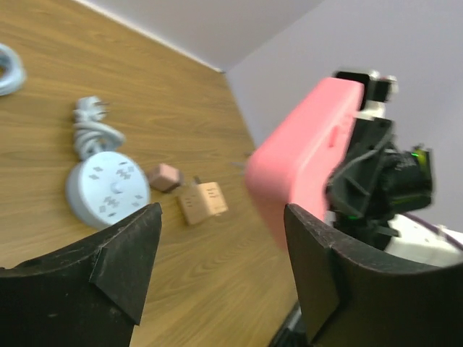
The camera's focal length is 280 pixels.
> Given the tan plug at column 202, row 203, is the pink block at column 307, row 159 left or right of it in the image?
Right.
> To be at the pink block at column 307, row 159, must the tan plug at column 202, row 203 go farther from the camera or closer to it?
Closer.
